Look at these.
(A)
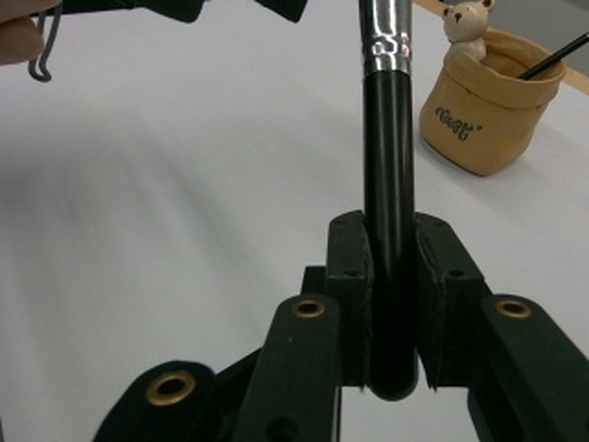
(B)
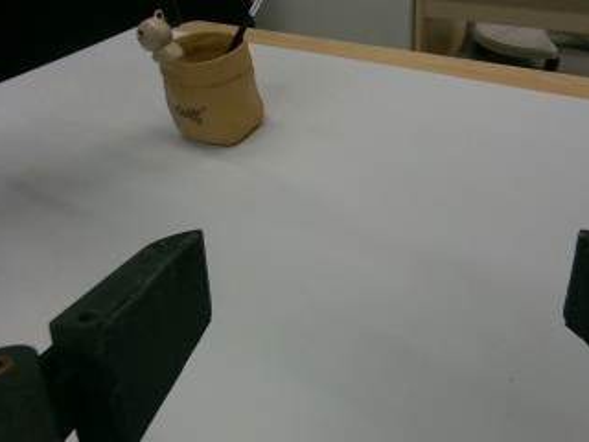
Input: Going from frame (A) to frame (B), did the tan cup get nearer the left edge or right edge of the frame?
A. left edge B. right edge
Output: A
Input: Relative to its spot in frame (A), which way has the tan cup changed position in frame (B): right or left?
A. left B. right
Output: A
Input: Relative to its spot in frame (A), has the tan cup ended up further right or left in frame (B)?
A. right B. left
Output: B
